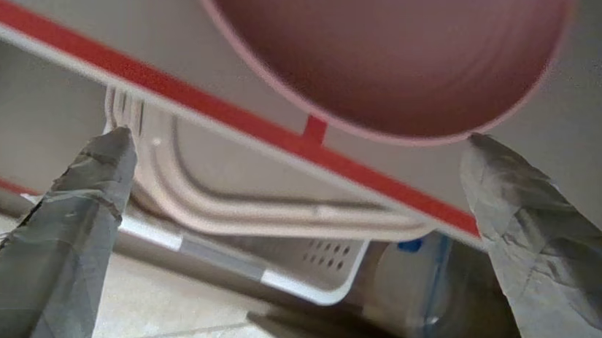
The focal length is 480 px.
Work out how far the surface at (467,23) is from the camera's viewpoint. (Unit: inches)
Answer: 9.5 in
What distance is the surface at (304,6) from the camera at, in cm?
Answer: 20.4 cm
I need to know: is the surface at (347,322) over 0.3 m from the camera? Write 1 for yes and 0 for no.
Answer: 1
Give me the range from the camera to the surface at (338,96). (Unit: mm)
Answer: 198 mm
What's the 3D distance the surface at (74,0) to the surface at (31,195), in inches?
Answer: 17.2 in
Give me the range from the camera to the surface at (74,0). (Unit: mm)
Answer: 165 mm
